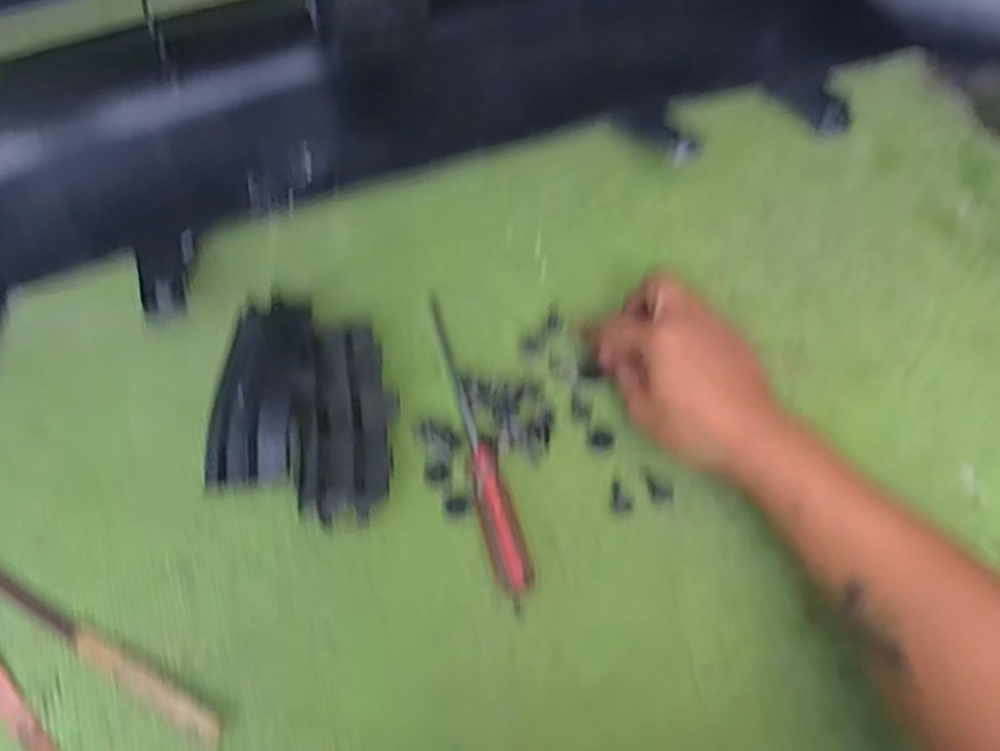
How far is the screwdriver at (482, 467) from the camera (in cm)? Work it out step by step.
Edge pixels: (432, 296), (522, 598)
True span across the view: about 21.3 cm
Span in pixels = sqrt((522 - 432)^2 + (598 - 296)^2) = 315 px
Focal length: about 760 px
Distance from the camera = focal length * true span / span in pixels = 760 * 21.3 / 315 = 51.4 cm
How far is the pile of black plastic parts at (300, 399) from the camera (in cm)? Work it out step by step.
Edge pixels: (300, 301), (301, 513)
True span across the view: about 14.2 cm
Span in pixels = sqrt((301 - 300)^2 + (513 - 301)^2) = 212 px
Distance from the camera = focal length * true span / span in pixels = 760 * 14.2 / 212 = 50.9 cm
